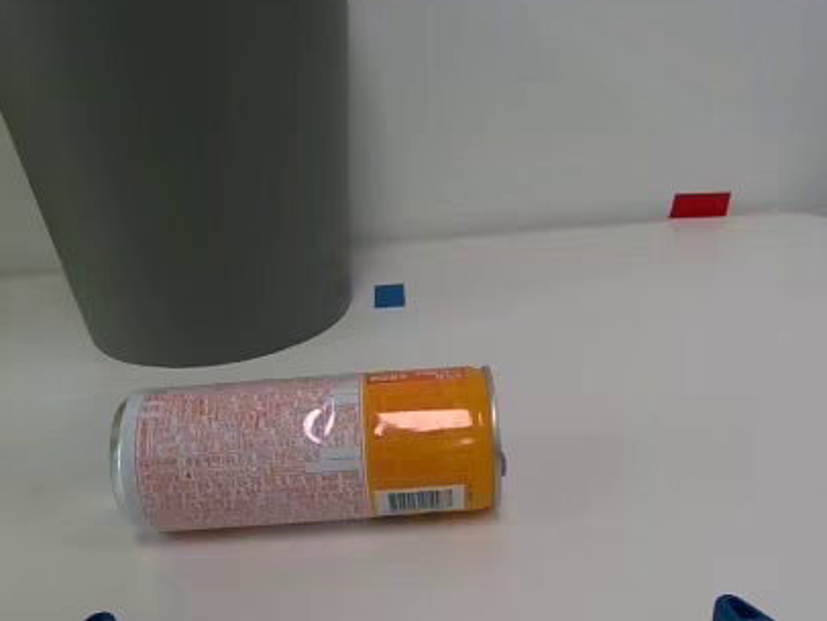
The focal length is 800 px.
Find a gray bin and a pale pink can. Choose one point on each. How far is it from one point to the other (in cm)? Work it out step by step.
Gray bin: at (174, 98), depth ≈ 34.9 cm
Pale pink can: at (310, 448), depth ≈ 27.0 cm
Offset across the image ≈ 16.4 cm
Depth offset = 34.9 - 27.0 = 7.9 cm
Distance = √(offset across the image² + depth offset²) = √(16.4² + 7.9²) = 18.2 cm
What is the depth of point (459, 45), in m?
0.519
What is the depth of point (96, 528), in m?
0.304
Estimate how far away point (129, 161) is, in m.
0.363
